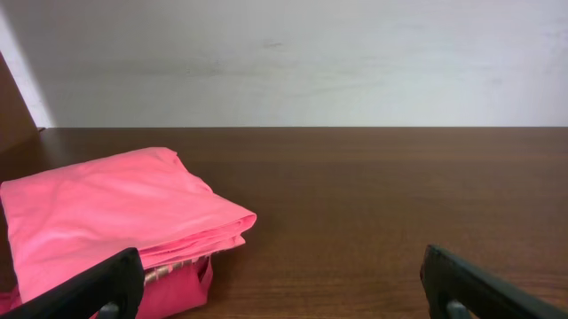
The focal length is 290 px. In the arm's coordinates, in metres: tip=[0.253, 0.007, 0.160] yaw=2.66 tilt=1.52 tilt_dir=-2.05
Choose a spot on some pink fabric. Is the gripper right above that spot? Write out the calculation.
Pink fabric: pixel (95, 207)
Going straight down, the gripper lands: below the image
Error right in the image ≈ -0.178 m
Error up in the image ≈ 0.145 m
Image right, in the arm's axes = (cos(yaw), sin(yaw)) = (cos(2.66), sin(2.66)) = (-0.886, 0.463)
Image up, in the arm's axes = (-sin(yaw), cos(yaw)) = (-0.463, -0.886)
Move = error right * image right + error up * image up = -0.178 * (-0.886, 0.463) + 0.145 * (-0.463, -0.886) = (0.091, -0.211) m
Goal = tip + move = (0.253, 0.007) + (0.091, -0.211) = (0.344, -0.204) m
Distance to move = sqrt(0.091^2 + (-0.211)^2) = 0.230 m
Lined up (within 0.02 m)? 0.230 >= 0.02, so no
